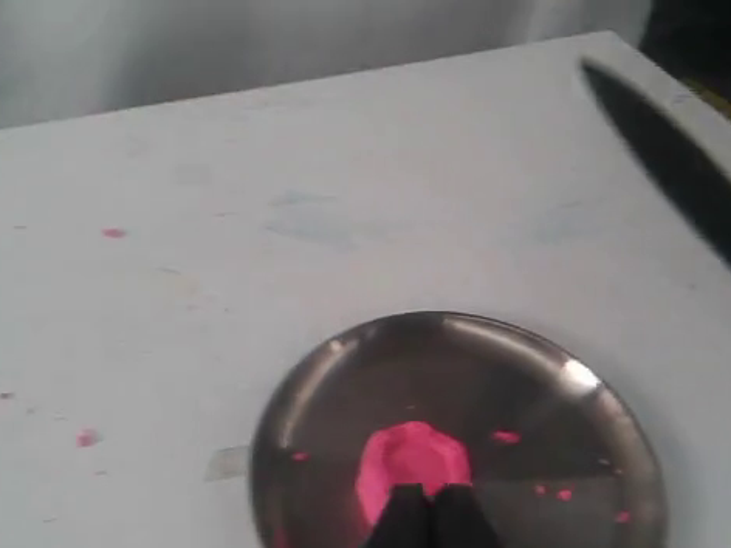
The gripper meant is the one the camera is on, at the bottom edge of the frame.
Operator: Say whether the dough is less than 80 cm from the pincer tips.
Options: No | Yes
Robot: Yes
